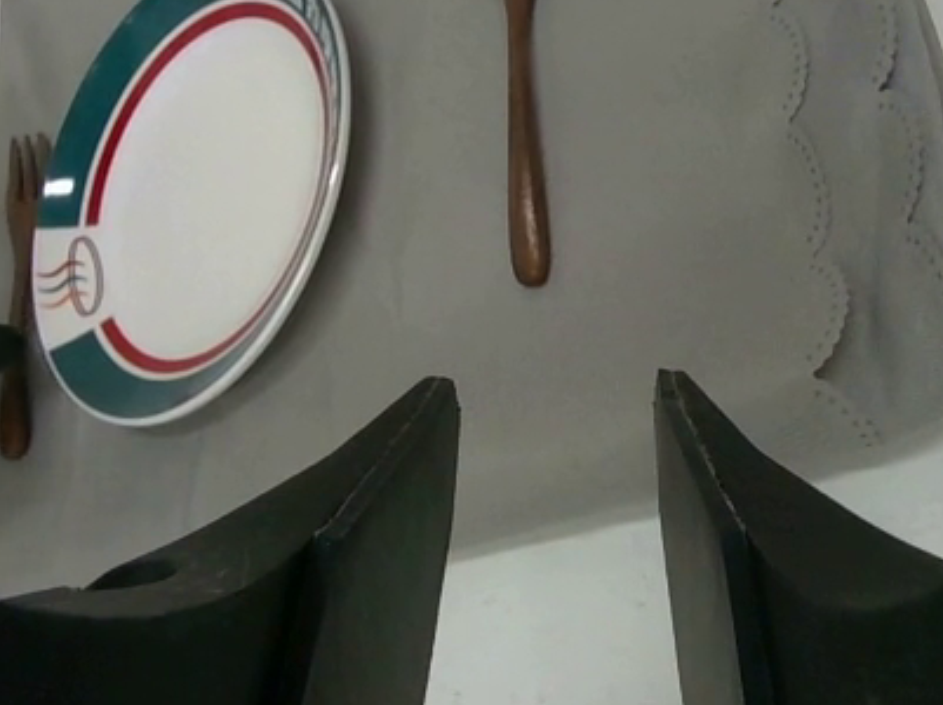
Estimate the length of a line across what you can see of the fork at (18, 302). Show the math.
Real size ≈ 15.6 cm
Edges: (7, 456), (30, 137)
Size in pixels = sqrt((30 - 7)^2 + (456 - 137)^2) = 320 px
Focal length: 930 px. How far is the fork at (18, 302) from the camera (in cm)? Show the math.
Depth = focal length * real size / size in pixels = 930 * 15.6 / 320 = 45.3 cm
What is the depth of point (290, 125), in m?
0.37
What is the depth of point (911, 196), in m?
0.22
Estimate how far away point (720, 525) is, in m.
0.09
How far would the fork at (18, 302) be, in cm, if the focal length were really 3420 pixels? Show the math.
Depth = focal length * real size / size in pixels = 3420 * 15.6 / 320 = 166.7 cm
